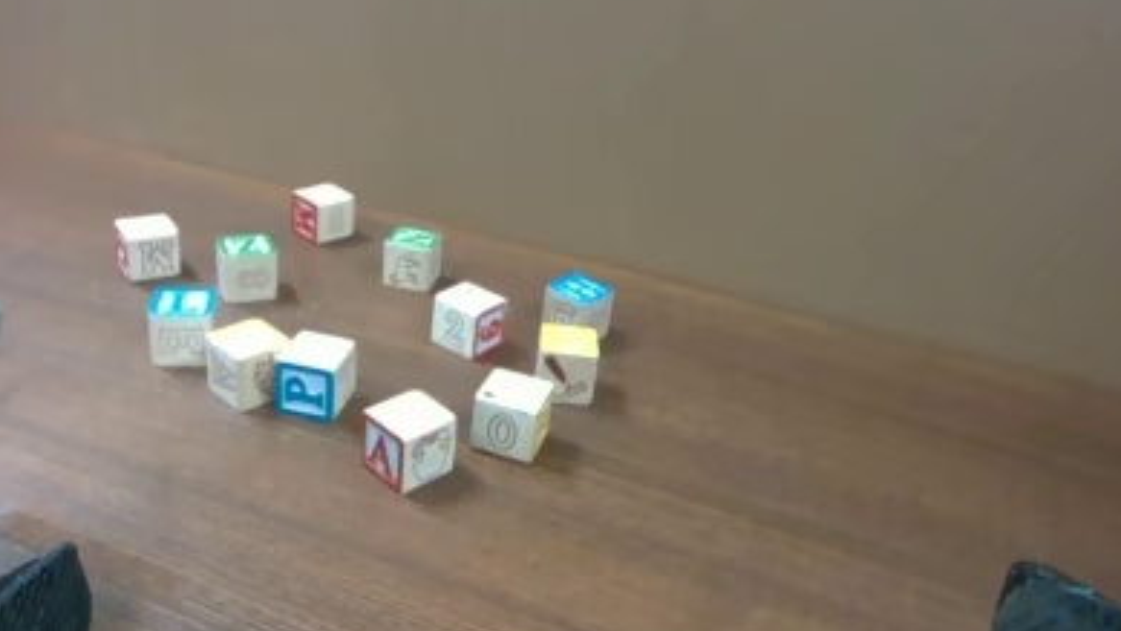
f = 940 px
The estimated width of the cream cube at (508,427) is 35 mm.
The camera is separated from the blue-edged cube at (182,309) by 467 mm.
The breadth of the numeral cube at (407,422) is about 37 mm.
